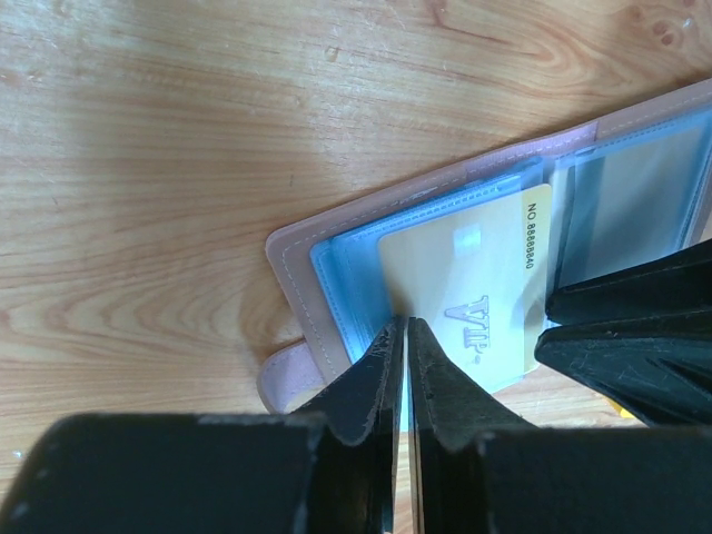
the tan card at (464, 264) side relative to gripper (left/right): Right.
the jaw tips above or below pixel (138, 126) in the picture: Below.
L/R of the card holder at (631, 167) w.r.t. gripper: Right.
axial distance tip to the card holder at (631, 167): 40 millimetres.
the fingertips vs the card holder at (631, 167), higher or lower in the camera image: Lower.
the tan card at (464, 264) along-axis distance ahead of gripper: 12 millimetres.
